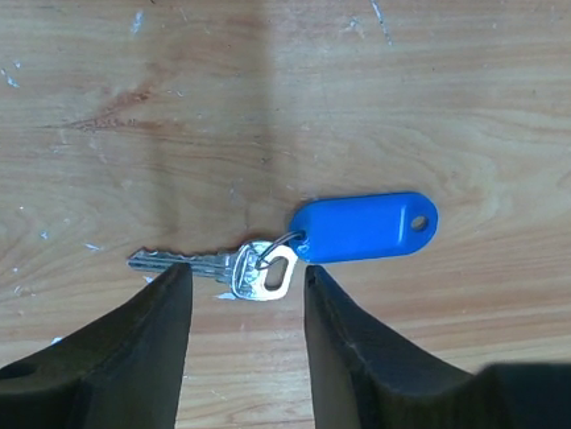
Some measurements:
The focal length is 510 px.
[request] Please report the distance between the lens and the bright blue-headed key. Report lengths in centimetres. Number only.
[reply] 16.3
[request] The bright blue-headed key length in centimetres? Number only.
[reply] 4.4
